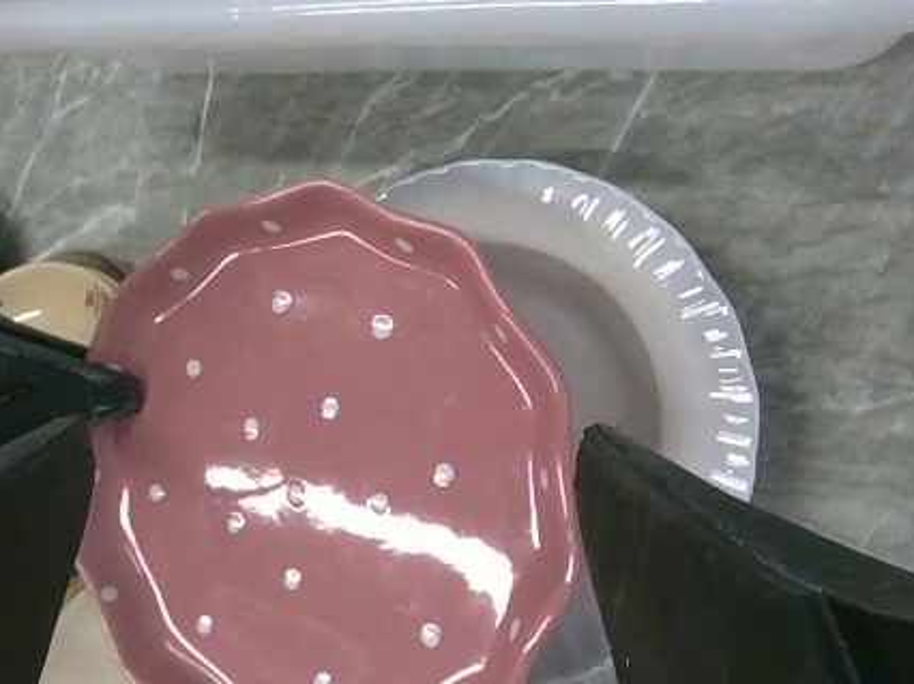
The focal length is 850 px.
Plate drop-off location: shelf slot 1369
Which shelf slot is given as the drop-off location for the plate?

The plate's drop-off location is shelf slot 1369.

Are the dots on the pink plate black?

No, they're white.

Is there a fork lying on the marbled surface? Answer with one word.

No

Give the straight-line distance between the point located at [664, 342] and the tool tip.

roughly 6.4 in

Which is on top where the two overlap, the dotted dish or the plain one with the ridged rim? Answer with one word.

Dotted

